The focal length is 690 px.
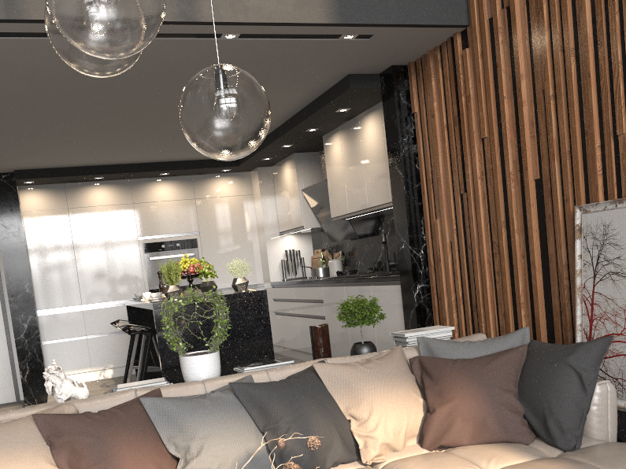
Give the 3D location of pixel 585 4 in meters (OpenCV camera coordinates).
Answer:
(1.31, -1.09, 3.50)

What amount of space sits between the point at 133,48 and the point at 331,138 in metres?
5.35

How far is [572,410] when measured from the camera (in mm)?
2991

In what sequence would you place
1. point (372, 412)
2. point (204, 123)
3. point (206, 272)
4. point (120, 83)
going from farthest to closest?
1. point (206, 272)
2. point (120, 83)
3. point (372, 412)
4. point (204, 123)

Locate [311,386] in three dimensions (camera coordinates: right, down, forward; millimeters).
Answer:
(-7, 712, 3171)

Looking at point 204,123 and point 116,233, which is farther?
point 116,233

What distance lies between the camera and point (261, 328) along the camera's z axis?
545cm

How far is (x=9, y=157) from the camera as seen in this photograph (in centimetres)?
677

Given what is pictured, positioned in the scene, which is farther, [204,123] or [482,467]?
[482,467]

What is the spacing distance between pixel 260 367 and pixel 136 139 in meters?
3.63

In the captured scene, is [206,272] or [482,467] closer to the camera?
[482,467]

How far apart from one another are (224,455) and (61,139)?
427cm

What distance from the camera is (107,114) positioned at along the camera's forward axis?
557cm

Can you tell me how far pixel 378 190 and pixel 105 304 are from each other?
12.6 feet

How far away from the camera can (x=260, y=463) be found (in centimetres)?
291

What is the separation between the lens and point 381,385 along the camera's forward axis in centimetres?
323

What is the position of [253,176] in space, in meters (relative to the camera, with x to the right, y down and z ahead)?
(-0.73, -0.70, 8.71)

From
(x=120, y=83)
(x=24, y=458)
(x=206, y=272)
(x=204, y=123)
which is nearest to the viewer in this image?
(x=204, y=123)

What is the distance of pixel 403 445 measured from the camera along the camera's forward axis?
10.4 ft

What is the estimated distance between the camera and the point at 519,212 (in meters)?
4.07

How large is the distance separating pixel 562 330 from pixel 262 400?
1790 millimetres

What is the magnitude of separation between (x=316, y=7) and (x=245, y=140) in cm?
252

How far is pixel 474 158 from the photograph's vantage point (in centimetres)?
444
